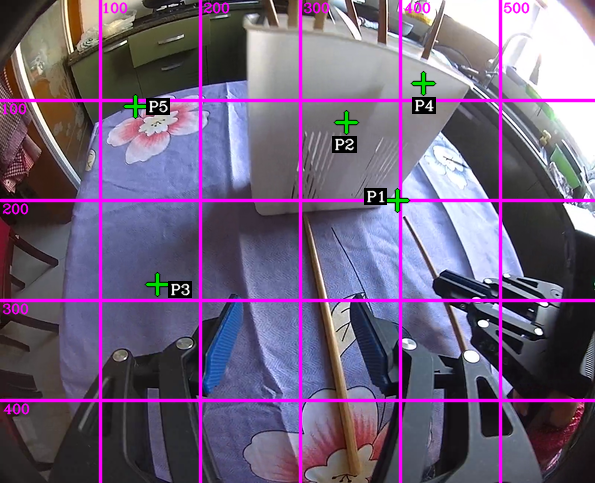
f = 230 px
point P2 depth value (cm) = 11.8
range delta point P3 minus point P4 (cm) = 7.4
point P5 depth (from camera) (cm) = 27.1
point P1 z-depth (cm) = 23.9
